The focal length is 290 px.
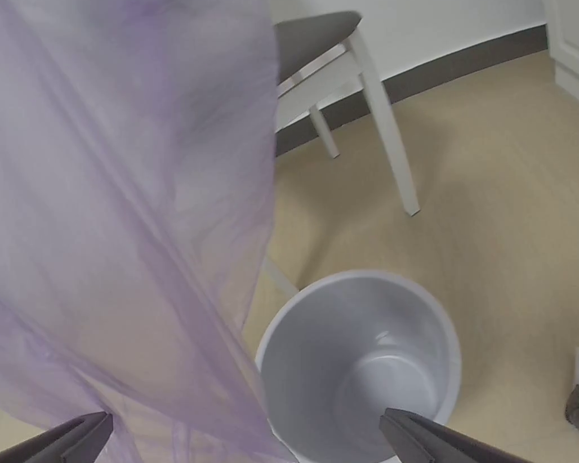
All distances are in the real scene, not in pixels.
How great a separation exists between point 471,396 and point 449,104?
81.0 cm

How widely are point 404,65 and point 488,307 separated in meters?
0.792

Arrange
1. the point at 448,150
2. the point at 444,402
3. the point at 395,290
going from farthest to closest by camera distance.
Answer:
1. the point at 448,150
2. the point at 395,290
3. the point at 444,402

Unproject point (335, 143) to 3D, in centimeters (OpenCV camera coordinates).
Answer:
(16.0, -29.8, 98.8)

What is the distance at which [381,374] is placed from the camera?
1.545 ft

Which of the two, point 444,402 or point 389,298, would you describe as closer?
point 444,402

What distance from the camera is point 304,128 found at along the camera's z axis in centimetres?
104.7

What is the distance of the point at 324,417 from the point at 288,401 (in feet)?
0.395

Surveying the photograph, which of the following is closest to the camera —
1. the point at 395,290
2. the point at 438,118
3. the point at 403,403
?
the point at 395,290

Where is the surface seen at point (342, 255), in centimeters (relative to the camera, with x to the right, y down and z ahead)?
(12.4, 5.4, 68.6)

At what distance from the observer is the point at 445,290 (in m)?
0.513

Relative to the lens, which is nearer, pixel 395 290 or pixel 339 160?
pixel 395 290

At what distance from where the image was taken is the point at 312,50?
1.231ft

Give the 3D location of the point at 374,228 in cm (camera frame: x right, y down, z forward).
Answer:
(20.0, -0.8, 68.8)

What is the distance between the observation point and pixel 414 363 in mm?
450

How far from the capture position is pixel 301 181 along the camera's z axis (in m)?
0.953

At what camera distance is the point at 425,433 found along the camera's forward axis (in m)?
0.068

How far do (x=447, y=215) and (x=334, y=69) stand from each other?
38.7cm

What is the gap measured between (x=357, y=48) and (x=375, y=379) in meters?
0.538

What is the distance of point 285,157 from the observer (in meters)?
1.100

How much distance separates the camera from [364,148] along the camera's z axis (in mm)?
893

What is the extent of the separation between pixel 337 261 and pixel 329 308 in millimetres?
298
